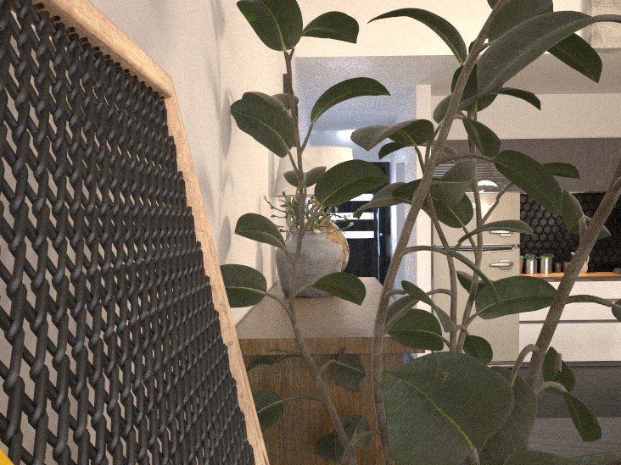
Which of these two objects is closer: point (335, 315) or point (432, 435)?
point (432, 435)

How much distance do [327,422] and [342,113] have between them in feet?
24.5

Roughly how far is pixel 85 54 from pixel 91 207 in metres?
0.15

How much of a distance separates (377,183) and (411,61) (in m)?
4.62

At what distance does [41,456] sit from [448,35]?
1403mm

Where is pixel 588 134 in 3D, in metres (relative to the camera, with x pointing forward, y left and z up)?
(7.78, -2.87, 1.01)

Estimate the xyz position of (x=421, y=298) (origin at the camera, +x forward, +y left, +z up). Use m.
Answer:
(1.11, -0.17, -0.10)

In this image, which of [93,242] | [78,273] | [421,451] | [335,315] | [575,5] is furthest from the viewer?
[575,5]

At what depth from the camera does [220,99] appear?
70.3 inches

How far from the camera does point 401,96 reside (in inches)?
308

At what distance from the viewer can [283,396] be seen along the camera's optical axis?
173 centimetres

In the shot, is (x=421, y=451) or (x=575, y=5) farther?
(x=575, y=5)

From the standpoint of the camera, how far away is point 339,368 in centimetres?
168

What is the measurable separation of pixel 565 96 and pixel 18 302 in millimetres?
8043

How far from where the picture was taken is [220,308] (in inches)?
34.0

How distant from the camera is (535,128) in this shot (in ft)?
25.5

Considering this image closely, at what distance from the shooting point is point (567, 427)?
5040 mm

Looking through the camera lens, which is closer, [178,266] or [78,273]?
[78,273]

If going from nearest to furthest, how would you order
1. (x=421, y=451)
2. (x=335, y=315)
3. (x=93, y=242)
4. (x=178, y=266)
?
1. (x=93, y=242)
2. (x=421, y=451)
3. (x=178, y=266)
4. (x=335, y=315)

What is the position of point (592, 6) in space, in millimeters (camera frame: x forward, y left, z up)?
(5737, -2122, 1698)

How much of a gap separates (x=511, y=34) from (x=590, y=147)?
710cm

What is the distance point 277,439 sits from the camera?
1.74 meters

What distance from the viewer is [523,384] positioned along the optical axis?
0.85m
